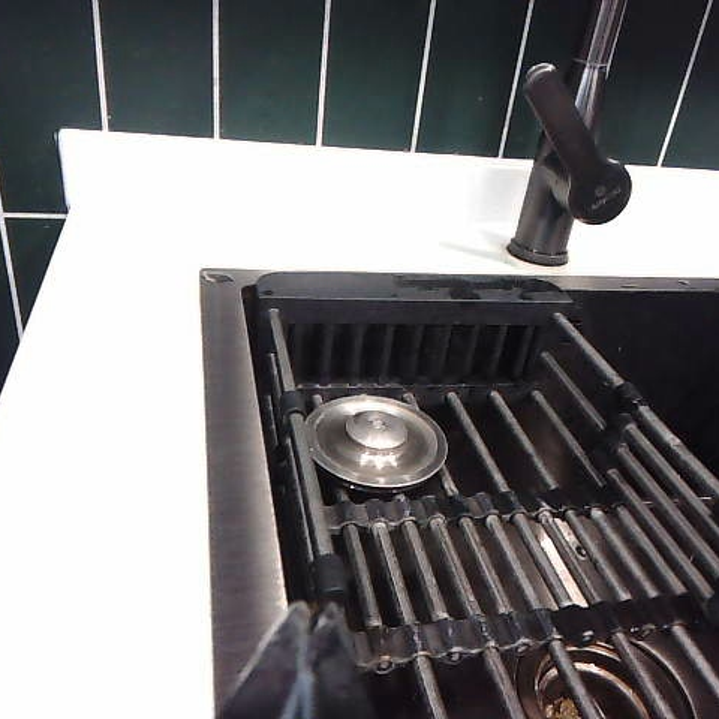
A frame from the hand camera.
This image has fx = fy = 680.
Q: fingers to the dark slatted rack near (484, 575) how far
Tell me briefly.
A: It's 10.2 inches.
Q: In a straight line, how far is the round steel drain lid near (378, 442) from the fingertips? Tell me briefly.
A: Around 11.6 inches, I'd say.
